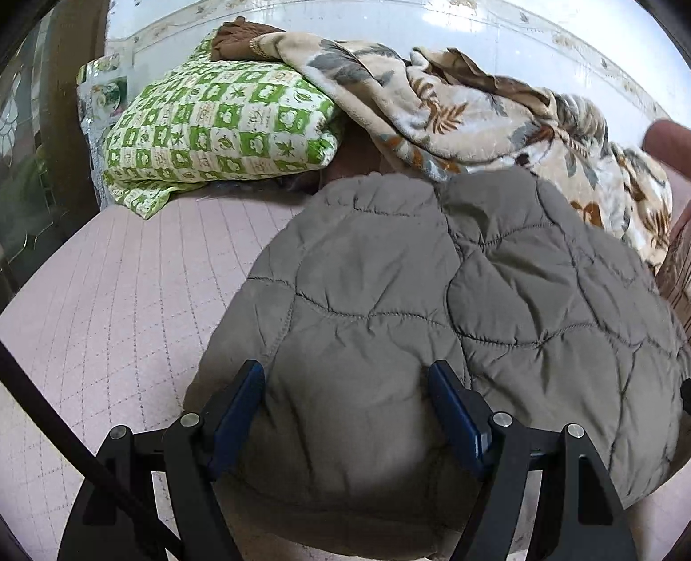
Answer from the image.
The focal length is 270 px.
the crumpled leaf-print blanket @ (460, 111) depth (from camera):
37.5 centimetres
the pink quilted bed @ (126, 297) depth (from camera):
24.3 centimetres
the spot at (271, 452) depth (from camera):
9.0 centimetres
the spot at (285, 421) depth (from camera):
9.9 centimetres
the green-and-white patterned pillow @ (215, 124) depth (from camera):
30.6 centimetres
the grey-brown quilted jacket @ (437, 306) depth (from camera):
13.8 centimetres
